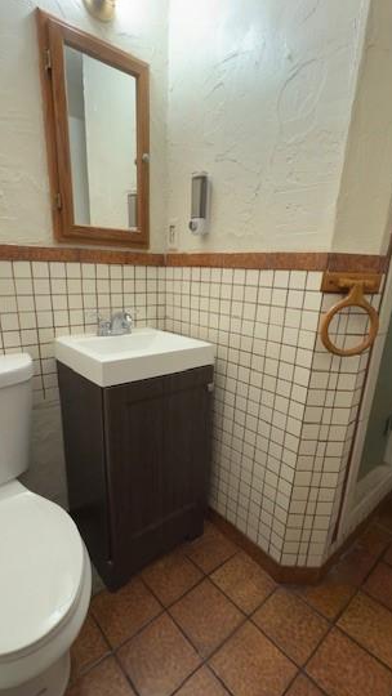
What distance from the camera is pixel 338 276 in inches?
36.7

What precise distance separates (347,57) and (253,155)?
1.05 feet

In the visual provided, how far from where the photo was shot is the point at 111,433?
975mm

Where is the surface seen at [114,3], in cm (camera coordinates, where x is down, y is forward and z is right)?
(-117, 119, -28)

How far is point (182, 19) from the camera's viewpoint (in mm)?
1297

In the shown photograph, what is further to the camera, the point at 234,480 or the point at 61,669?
the point at 234,480

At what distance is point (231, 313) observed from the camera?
1240mm

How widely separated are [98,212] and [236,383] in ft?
2.78

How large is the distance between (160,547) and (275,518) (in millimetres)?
456

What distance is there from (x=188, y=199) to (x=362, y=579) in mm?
1658

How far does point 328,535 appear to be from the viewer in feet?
3.85

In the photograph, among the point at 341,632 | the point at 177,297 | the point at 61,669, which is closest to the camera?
the point at 61,669

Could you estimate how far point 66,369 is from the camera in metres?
1.16

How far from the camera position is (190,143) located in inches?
52.3

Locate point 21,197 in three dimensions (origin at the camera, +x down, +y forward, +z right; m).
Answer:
(-0.50, 1.12, -0.59)

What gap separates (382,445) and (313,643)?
3.00 ft

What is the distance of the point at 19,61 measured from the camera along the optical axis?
1059 mm

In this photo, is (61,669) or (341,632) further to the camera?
(341,632)

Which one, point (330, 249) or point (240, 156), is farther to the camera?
point (240, 156)

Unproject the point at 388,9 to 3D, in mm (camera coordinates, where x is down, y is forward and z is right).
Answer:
(-777, 821, 444)

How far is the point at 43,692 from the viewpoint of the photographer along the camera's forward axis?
2.53 ft

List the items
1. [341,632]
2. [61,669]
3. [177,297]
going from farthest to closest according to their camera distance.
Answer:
1. [177,297]
2. [341,632]
3. [61,669]

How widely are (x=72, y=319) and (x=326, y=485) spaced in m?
1.12
